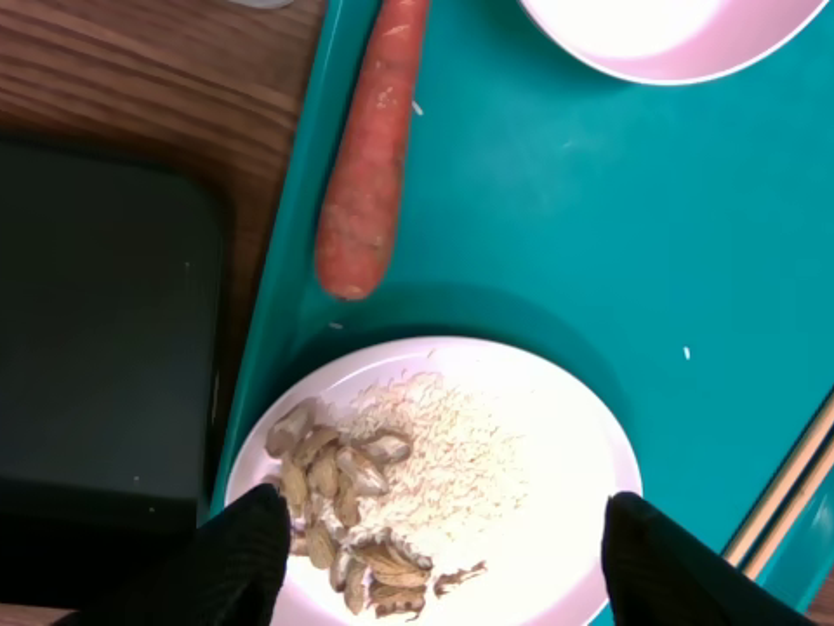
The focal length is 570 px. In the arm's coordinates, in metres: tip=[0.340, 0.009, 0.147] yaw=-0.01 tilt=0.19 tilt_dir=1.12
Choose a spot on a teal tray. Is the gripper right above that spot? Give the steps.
Teal tray: at (642, 223)
Spot straight below the gripper: (417, 294)
Error right in the picture ≈ 0.094 m
Error up in the picture ≈ 0.031 m
Picture right, in the arm's axes = (cos(yaw), sin(yaw)) = (cos(-0.01), sin(-0.01)) = (1.000, -0.010)
Picture up, in the arm's axes = (-sin(yaw), cos(yaw)) = (0.010, 1.000)
Move = error right × picture right + error up × picture up = 0.094 × (1.000, -0.010) + 0.031 × (0.010, 1.000) = (0.094, 0.030) m
Target = tip + move = (0.340, 0.009) + (0.094, 0.030) = (0.434, 0.039) m
Length of the move = √(0.094² + 0.030²) = 0.099 m
Lined up (within 0.02 m)? 0.099 ≥ 0.02, so no
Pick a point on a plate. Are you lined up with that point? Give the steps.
Plate: at (541, 588)
Spot straight below the gripper: (417, 294)
Error right in the picture ≈ 0.062 m
Error up in the picture ≈ -0.151 m
Picture right, in the arm's axes = (cos(yaw), sin(yaw)) = (cos(-0.01), sin(-0.01)) = (1.000, -0.010)
Picture up, in the arm's axes = (-sin(yaw), cos(yaw)) = (0.010, 1.000)
Move = error right × picture right + error up × picture up = 0.062 × (1.000, -0.010) + (-0.151) × (0.010, 1.000) = (0.060, -0.152) m
Target = tip + move = (0.340, 0.009) + (0.060, -0.152) = (0.400, -0.143) m
Length of the move = √(0.060² + (-0.152)²) = 0.163 m
Lined up (within 0.02 m)? 0.163 ≥ 0.02, so no
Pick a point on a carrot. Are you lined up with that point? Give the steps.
Carrot: at (360, 216)
Spot straight below the gripper: (417, 294)
Error right in the picture ≈ -0.020 m
Error up in the picture ≈ 0.036 m
Picture right, in the arm's axes = (cos(yaw), sin(yaw)) = (cos(-0.01), sin(-0.01)) = (1.000, -0.010)
Picture up, in the arm's axes = (-sin(yaw), cos(yaw)) = (0.010, 1.000)
Move = error right × picture right + error up × picture up = -0.020 × (1.000, -0.010) + 0.036 × (0.010, 1.000) = (-0.020, 0.036) m
Target = tip + move = (0.340, 0.009) + (-0.020, 0.036) = (0.320, 0.045) m
Length of the move = √((-0.020)² + 0.036²) = 0.041 m
Lined up (within 0.02 m)? 0.041 ≥ 0.02, so no
